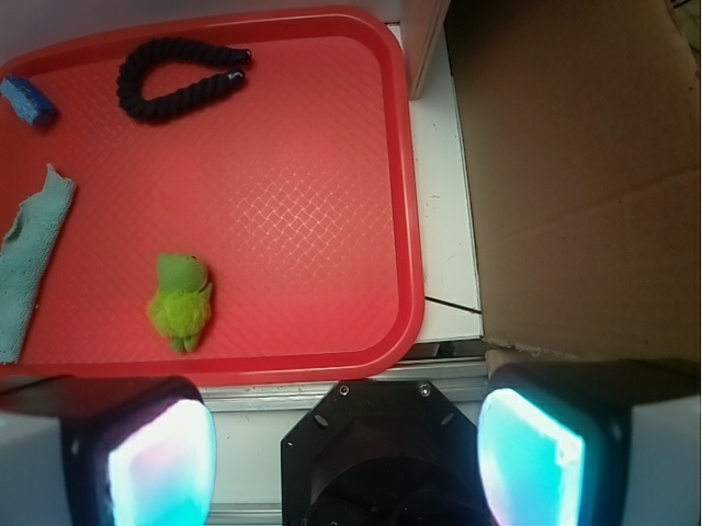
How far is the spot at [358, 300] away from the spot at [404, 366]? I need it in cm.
6.5 cm

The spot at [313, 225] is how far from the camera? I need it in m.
0.304 m

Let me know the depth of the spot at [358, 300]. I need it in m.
0.299 m

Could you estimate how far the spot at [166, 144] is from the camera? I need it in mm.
311 mm

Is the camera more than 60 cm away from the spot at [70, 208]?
no

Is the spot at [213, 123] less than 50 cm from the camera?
yes

